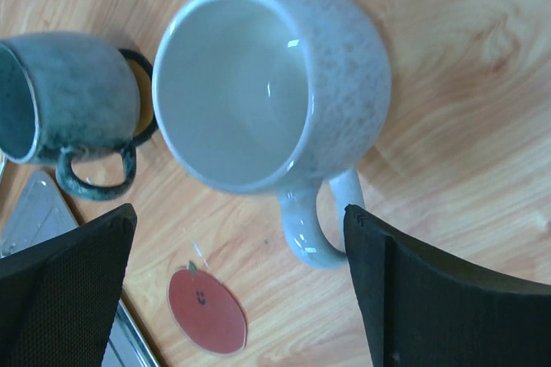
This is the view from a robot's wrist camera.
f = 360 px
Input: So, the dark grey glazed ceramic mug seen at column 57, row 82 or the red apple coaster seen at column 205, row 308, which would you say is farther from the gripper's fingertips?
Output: The red apple coaster.
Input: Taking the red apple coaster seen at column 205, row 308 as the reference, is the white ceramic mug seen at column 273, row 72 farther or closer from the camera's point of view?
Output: Closer.
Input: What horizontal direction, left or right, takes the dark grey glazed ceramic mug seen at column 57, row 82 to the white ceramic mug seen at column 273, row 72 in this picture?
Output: Right.
